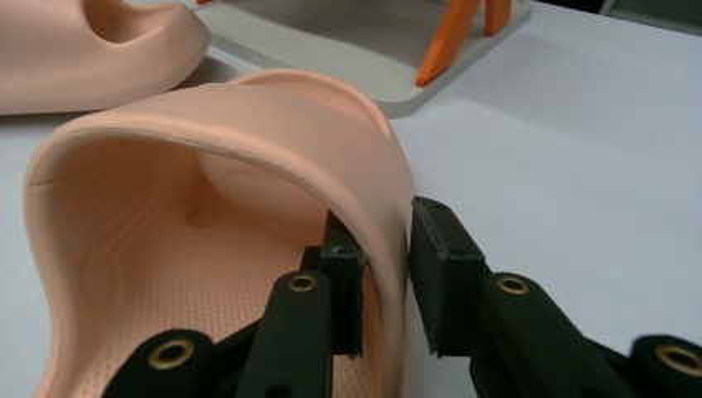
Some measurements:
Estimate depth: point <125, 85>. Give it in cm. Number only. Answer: 21.8
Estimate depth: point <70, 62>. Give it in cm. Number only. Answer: 20.6
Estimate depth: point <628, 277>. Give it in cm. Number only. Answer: 15.2
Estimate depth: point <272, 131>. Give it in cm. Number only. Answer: 7.9
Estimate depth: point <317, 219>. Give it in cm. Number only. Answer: 16.5
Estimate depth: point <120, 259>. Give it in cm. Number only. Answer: 12.2
